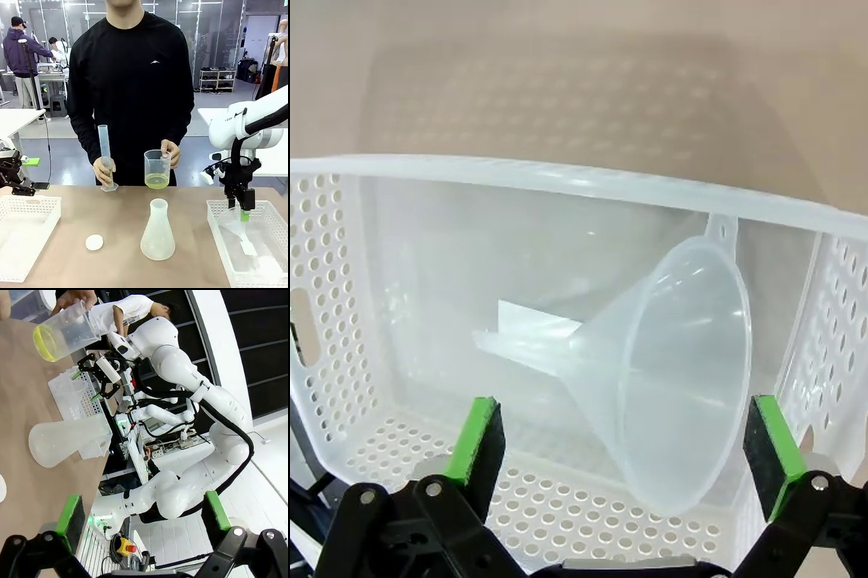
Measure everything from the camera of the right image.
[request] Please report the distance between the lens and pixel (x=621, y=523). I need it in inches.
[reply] 9.3 in
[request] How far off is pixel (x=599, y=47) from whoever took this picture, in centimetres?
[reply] 17.0 cm
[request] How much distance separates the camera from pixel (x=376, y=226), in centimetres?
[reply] 25.4 cm
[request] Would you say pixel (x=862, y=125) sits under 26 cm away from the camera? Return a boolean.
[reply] True
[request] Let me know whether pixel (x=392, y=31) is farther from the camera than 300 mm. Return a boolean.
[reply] False
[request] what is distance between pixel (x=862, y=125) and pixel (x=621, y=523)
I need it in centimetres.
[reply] 24.7 cm
